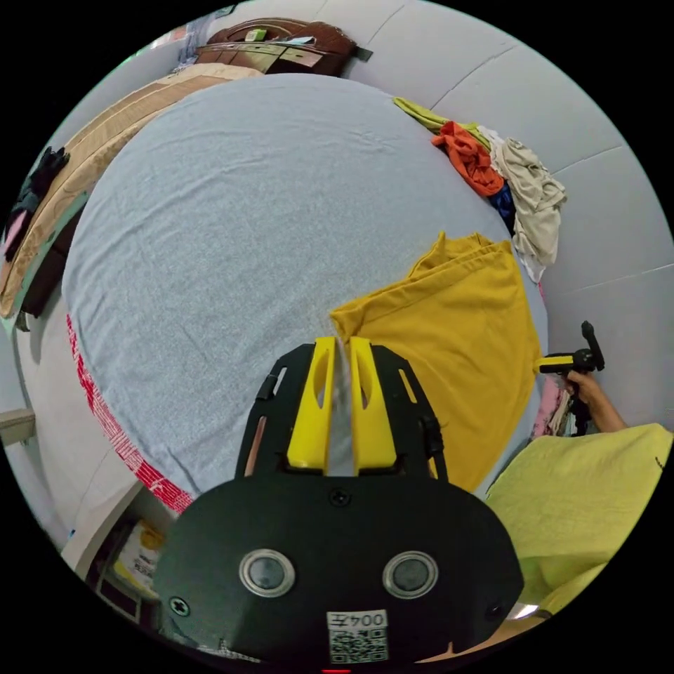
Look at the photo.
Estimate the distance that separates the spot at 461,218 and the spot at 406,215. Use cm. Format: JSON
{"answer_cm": 21.0}
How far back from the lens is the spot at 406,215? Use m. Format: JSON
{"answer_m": 0.284}
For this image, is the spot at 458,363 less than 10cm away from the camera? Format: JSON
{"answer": false}
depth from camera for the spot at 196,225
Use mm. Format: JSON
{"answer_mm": 164}
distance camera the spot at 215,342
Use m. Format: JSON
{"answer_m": 0.169}
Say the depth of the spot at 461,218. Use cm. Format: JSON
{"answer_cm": 36.3}
